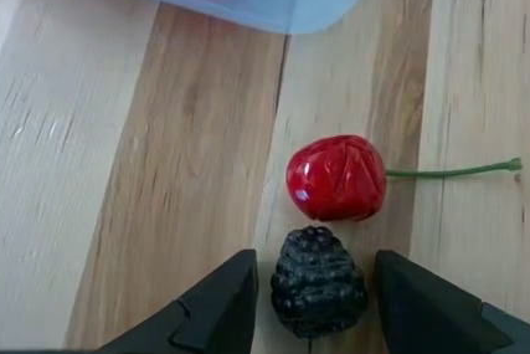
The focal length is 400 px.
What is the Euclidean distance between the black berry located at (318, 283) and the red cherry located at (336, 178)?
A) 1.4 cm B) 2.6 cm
B

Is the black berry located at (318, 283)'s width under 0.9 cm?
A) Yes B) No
B

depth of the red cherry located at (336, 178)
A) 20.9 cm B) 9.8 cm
B

